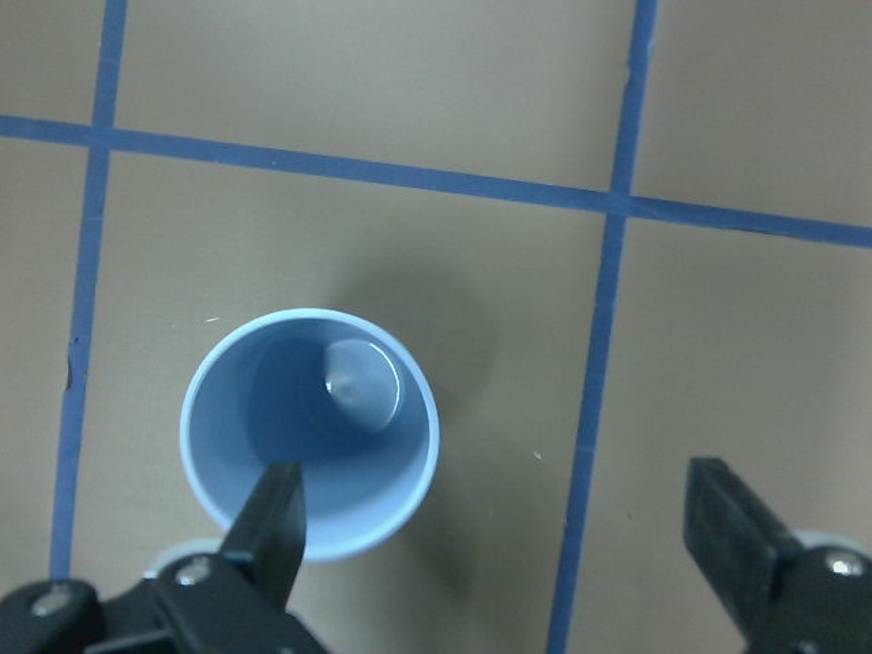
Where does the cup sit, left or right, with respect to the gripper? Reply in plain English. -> The cup lies to the gripper's left.
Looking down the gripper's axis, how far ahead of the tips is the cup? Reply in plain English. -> Moving straight along its axis, the tool tip reaches the level of the cup after 13.1 cm.
